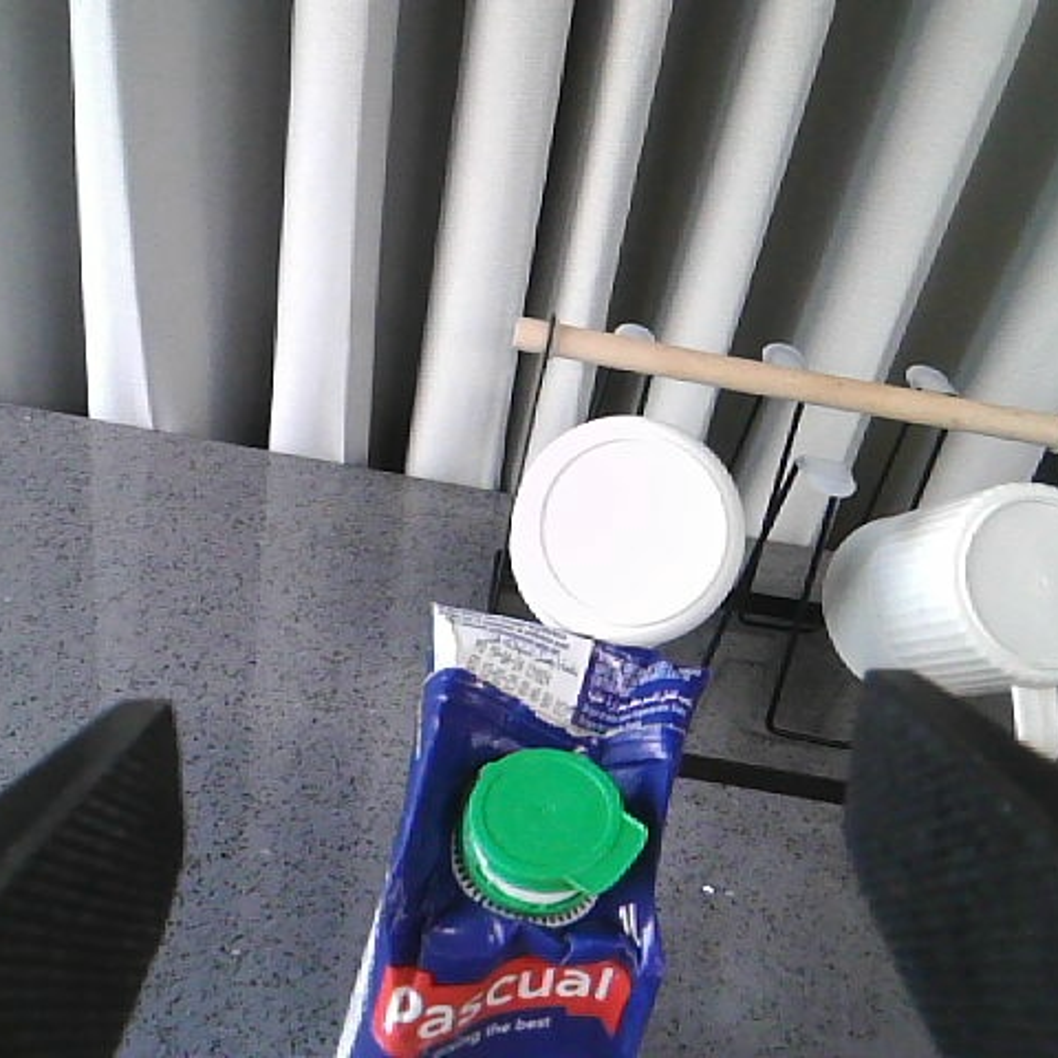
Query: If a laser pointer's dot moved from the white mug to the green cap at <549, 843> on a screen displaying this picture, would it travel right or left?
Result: left
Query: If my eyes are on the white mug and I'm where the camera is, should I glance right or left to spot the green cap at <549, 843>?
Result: left
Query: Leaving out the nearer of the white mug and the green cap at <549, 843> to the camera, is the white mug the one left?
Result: yes
